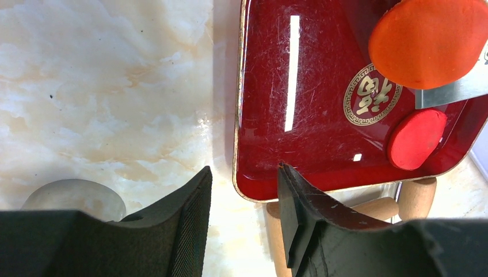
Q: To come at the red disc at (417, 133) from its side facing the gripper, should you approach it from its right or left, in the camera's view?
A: left
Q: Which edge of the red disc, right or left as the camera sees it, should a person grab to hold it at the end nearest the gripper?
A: left
